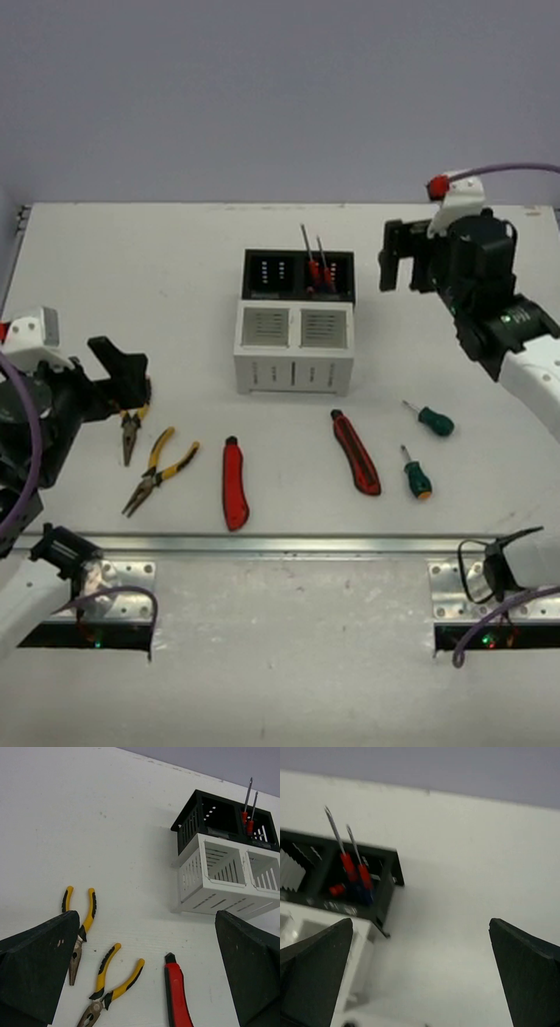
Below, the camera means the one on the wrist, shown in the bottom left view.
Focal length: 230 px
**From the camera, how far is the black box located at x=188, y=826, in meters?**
Approx. 0.472 m

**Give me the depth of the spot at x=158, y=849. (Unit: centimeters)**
Approx. 51.5 cm

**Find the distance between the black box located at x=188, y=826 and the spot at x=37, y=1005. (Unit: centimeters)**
Approx. 43.7 cm

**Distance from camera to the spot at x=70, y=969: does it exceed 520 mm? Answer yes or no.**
No

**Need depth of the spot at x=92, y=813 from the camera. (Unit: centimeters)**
Approx. 50.5 cm

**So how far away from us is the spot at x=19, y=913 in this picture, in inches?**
Approx. 15.2 in

